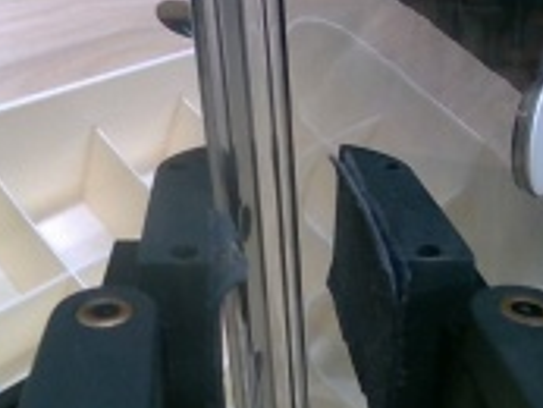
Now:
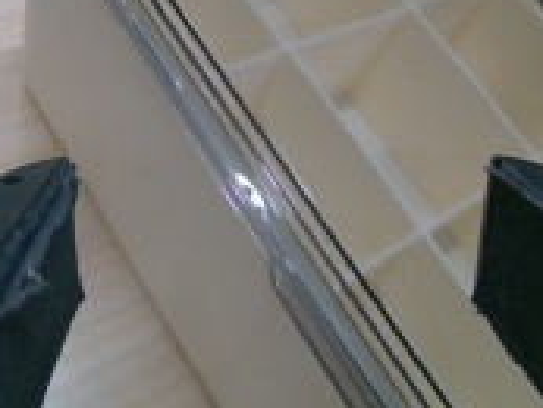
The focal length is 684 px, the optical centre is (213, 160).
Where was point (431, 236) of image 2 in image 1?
hidden
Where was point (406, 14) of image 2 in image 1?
hidden
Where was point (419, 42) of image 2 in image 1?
hidden
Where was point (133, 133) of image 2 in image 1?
out of view
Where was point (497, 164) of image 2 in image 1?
on the gripper
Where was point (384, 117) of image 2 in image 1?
hidden
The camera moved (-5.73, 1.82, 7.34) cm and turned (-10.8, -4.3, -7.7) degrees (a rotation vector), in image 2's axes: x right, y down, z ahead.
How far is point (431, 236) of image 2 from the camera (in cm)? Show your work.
Same point in image 1: hidden, so can't triangulate
Estimated depth ≈ 18.1 cm
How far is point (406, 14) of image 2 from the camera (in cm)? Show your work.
Same point in image 1: hidden, so can't triangulate
Estimated depth ≈ 22.7 cm
